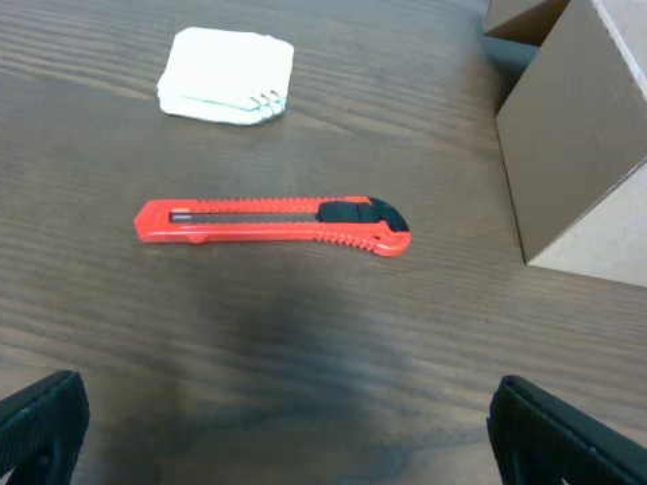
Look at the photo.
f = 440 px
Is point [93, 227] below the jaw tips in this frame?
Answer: no
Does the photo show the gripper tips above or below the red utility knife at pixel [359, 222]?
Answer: below
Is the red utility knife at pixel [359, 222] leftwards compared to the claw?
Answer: no
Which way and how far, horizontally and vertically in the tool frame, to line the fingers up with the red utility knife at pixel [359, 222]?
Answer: 3.9cm to the right and 2.3cm down
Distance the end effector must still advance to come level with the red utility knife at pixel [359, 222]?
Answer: about 15.0cm
